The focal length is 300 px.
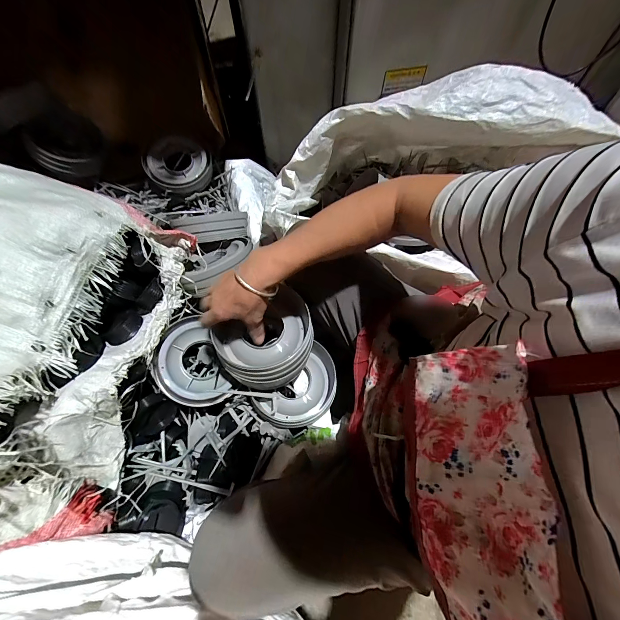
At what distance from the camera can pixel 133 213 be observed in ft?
1.797

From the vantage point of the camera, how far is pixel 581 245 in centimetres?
18.1

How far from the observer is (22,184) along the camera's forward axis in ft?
1.562

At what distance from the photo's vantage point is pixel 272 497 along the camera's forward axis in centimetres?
35.4

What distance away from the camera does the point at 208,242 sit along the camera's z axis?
62.2cm

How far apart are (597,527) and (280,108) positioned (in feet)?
4.214

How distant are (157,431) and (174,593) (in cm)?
24.2

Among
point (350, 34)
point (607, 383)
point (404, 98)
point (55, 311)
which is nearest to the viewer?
point (607, 383)

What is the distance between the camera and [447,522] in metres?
0.245

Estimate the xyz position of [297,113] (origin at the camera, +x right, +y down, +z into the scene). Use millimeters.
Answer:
(-44, -723, 1112)

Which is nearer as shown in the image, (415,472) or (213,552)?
(415,472)

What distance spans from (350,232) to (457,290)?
277 mm

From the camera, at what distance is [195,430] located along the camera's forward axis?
0.573 meters

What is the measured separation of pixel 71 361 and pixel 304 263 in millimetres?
368

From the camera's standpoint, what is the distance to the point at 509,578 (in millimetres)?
197

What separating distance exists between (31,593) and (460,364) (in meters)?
0.515

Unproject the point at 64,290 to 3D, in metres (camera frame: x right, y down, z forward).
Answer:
(-0.371, -0.029, 0.457)

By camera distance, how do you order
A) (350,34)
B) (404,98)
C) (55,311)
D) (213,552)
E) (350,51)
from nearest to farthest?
(213,552) < (55,311) < (404,98) < (350,34) < (350,51)

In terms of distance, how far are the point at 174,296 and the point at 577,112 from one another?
2.567ft

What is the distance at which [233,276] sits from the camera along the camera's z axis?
0.398 metres

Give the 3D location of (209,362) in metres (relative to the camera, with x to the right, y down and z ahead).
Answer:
(-0.196, 0.102, 0.591)

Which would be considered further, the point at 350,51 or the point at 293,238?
the point at 350,51

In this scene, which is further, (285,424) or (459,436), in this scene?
(285,424)
